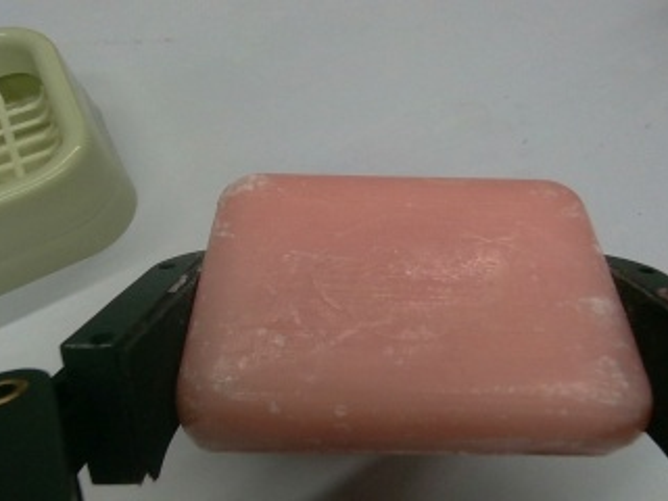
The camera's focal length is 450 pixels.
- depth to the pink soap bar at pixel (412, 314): 71 mm.
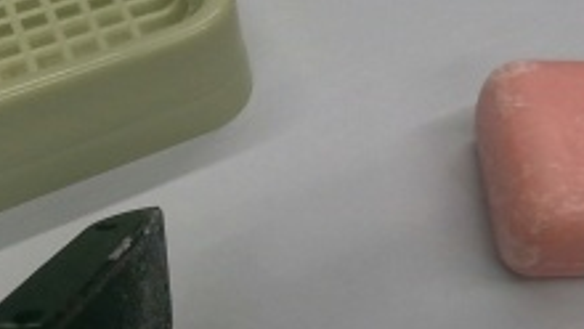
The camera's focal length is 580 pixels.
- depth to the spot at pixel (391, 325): 132 mm.
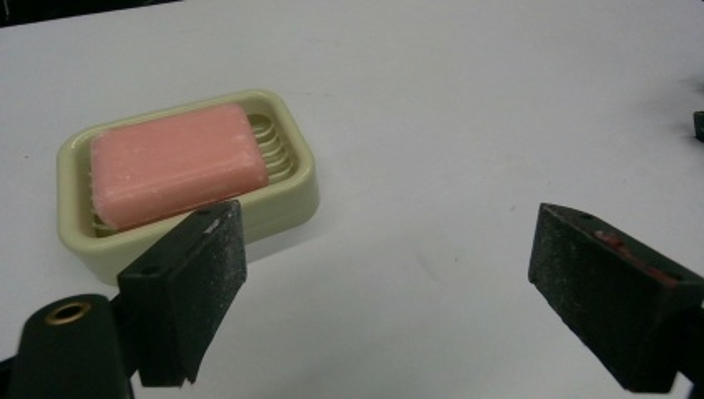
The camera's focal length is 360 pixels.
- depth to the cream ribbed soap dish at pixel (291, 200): 186 mm.
